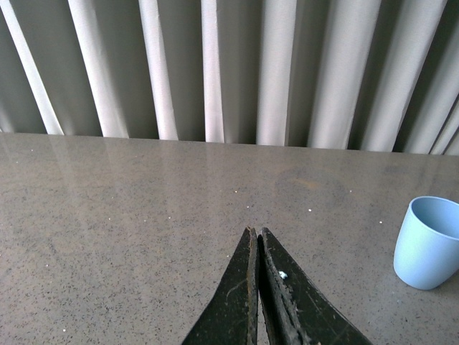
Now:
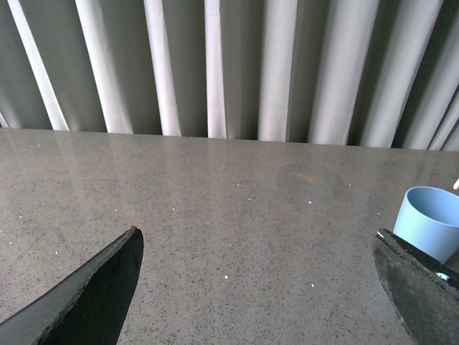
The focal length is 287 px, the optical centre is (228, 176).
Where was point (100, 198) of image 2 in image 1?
[94, 206]
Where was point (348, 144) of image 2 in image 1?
[348, 148]
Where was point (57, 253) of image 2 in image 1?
[47, 266]
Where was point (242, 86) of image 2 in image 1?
[240, 89]
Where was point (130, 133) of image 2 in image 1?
[125, 137]
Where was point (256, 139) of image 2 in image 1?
[254, 143]
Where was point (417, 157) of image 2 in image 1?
[418, 161]
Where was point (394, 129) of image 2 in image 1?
[396, 133]
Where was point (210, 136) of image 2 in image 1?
[208, 141]
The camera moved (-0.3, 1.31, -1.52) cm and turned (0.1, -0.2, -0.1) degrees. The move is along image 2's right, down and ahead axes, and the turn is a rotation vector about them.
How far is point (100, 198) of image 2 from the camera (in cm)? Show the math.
Same point in image 1: (94, 206)
Lens distortion: small
With the camera's turn undone = (94, 206) rotated by (-0.1, 0.2, 0.1) degrees = (95, 206)
Disparity in y = 206 − 198 = 8 px, too small to triangulate
Depth by eye ≈ 52.7 cm
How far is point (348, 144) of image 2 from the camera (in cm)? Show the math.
Same point in image 1: (348, 148)
Lens distortion: small
With the camera's turn undone = (348, 148) rotated by (-0.1, 0.2, 0.1) degrees = (349, 149)
Disparity in y = 149 − 144 = 5 px, too small to triangulate
Depth by eye ≈ 75.5 cm
